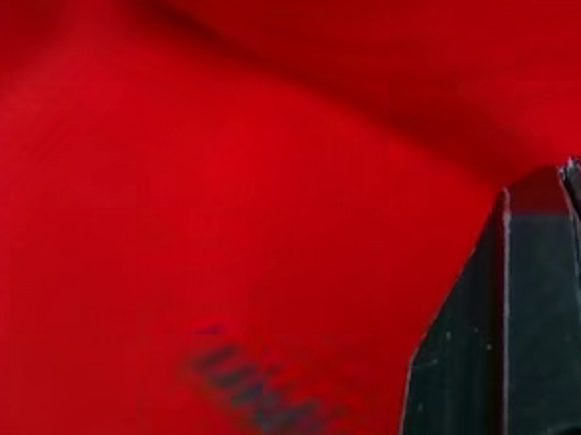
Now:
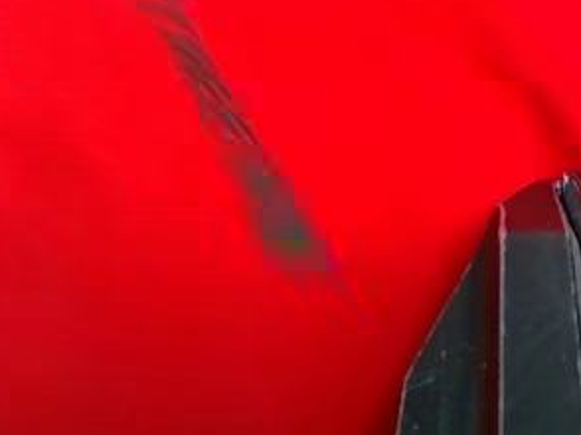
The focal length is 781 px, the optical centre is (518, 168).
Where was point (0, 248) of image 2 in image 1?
out of view
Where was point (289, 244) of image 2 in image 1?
out of view
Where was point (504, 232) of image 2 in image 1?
on the gripper
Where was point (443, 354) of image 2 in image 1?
on the gripper
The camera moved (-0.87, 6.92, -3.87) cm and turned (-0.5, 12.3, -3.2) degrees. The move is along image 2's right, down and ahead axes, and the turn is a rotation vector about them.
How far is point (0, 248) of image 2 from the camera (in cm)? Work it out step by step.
In image 1: out of view, so can't triangulate
Depth ≈ 8.9 cm
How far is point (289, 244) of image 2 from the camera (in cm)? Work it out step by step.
In image 1: out of view, so can't triangulate
Depth ≈ 9.4 cm
